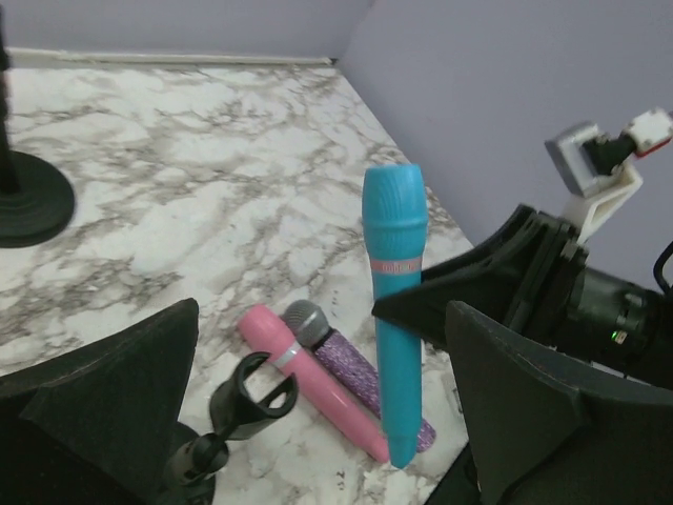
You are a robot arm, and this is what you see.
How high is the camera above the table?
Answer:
Roughly 43.8 cm
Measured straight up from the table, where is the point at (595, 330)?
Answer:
Roughly 32.3 cm
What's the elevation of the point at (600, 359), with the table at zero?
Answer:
Roughly 31.2 cm
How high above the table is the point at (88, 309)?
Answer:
Roughly 0.0 cm
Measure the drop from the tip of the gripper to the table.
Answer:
Roughly 32.0 cm
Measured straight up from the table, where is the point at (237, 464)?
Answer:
Roughly 0.0 cm
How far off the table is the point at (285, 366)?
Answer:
Roughly 2.7 cm
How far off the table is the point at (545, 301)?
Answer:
Roughly 31.7 cm
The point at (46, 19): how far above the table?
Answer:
Roughly 3.7 cm
